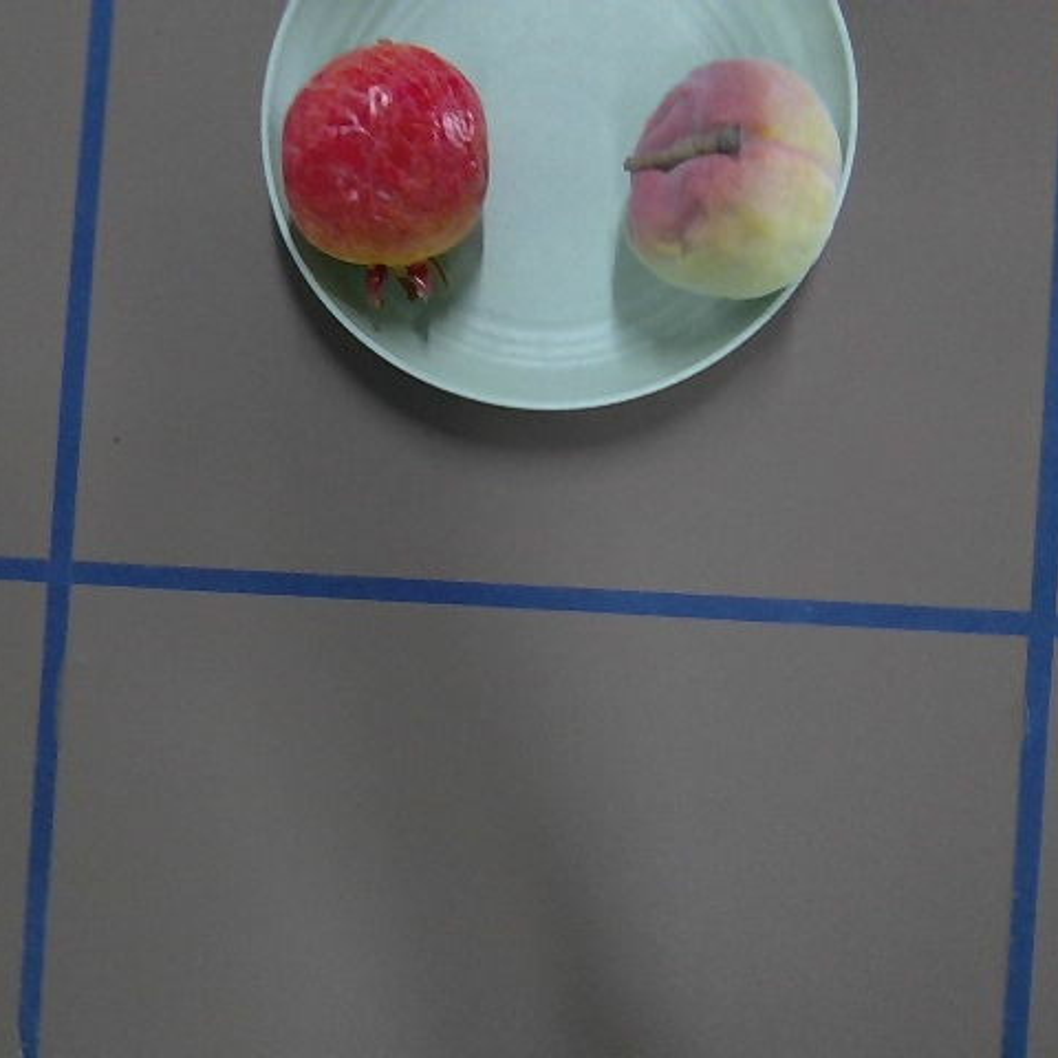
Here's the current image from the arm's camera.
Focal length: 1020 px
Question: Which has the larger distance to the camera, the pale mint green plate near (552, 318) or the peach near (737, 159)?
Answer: The pale mint green plate is the farther one.

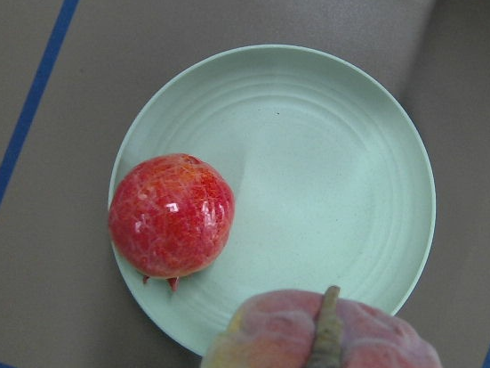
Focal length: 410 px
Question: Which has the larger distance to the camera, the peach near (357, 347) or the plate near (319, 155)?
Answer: The plate is the farther one.

